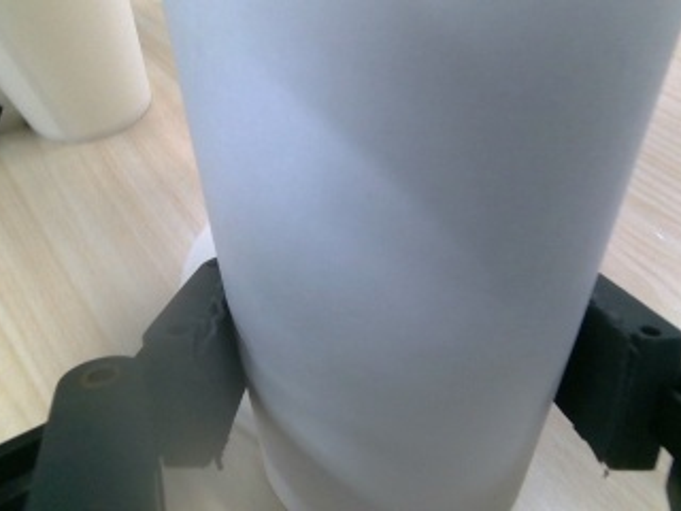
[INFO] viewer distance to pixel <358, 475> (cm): 7.4
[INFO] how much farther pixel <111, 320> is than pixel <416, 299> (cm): 9.6
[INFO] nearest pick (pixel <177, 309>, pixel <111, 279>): pixel <177, 309>
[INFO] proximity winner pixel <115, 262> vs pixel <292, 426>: pixel <292, 426>
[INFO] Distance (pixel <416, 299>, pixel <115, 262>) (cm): 14.0
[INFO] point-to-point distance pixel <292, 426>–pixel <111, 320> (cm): 9.9
